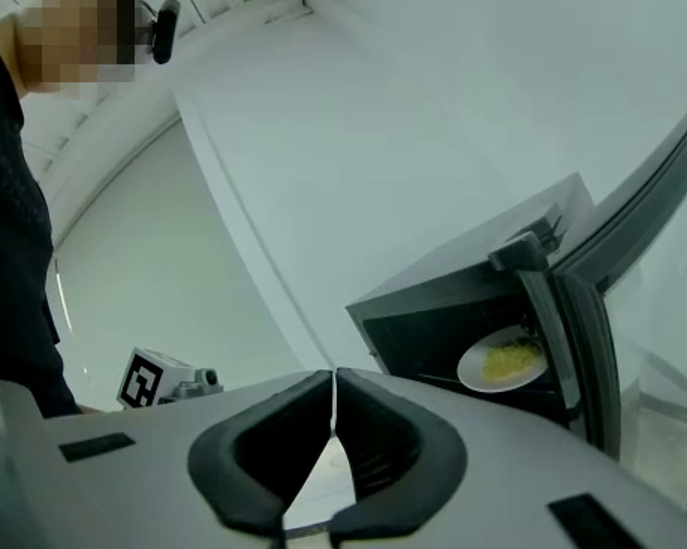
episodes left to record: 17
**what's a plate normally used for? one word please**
eating

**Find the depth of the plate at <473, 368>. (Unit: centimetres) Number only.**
30.0

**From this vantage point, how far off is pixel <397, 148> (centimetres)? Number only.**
84.0

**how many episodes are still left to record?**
17 episodes

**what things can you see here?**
a black gripper, a white table, an open microwave-like box with a plate of yellow food in it, a white cube with a black marker pattern, and part of a person in dark clothes.

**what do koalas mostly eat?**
eucalyptus leaves

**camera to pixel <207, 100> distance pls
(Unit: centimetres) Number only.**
91.5

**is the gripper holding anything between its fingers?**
no, it's empty

